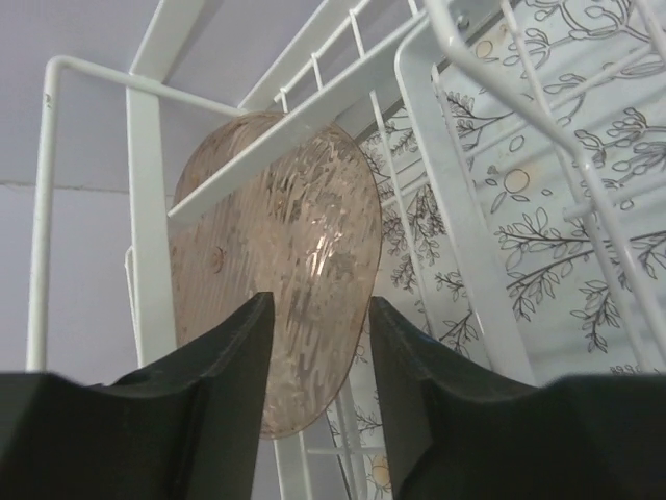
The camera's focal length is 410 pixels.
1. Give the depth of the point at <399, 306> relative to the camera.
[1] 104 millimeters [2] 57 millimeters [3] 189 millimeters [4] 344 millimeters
[3] 189 millimeters
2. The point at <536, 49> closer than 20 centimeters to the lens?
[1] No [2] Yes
[2] Yes
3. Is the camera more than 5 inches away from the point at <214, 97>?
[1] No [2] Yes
[2] Yes
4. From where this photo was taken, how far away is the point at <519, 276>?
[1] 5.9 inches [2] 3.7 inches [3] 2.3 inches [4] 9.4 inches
[1] 5.9 inches
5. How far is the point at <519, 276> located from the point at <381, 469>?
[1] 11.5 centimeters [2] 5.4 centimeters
[1] 11.5 centimeters
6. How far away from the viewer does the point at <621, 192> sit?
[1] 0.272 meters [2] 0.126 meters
[2] 0.126 meters
